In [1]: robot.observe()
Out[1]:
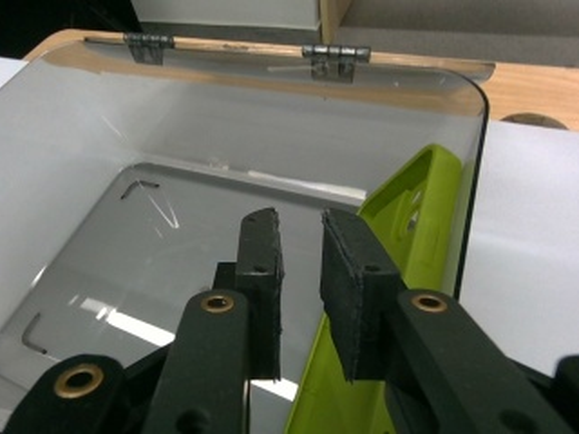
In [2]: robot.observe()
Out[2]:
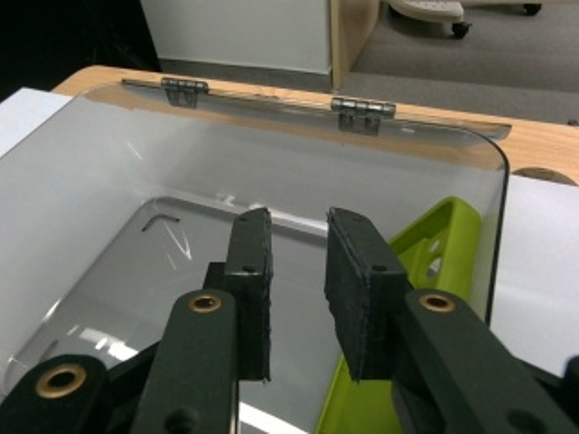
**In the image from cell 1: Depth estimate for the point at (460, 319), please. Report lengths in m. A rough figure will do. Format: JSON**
{"estimate_m": 0.07}

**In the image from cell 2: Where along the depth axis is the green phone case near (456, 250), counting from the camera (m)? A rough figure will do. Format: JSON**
{"estimate_m": 0.16}

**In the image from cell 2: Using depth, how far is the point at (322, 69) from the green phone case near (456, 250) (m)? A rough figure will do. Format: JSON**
{"estimate_m": 1.38}

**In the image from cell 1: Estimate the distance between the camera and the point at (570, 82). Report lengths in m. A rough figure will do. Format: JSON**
{"estimate_m": 0.31}

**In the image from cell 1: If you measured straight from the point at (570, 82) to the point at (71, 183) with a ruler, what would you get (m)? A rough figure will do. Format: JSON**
{"estimate_m": 0.37}

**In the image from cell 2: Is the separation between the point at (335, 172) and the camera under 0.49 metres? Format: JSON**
{"estimate": true}

